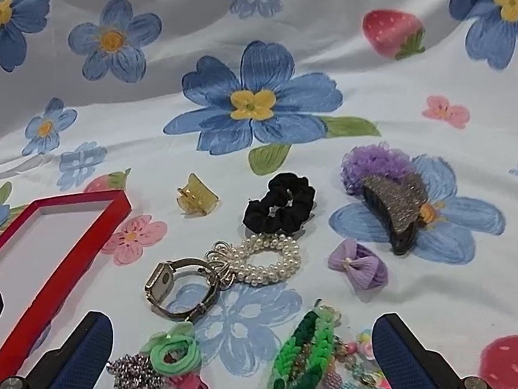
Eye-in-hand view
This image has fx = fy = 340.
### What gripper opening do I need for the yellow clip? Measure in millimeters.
about 39 mm

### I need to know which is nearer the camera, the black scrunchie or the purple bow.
the purple bow

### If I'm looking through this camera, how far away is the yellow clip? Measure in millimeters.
about 362 mm

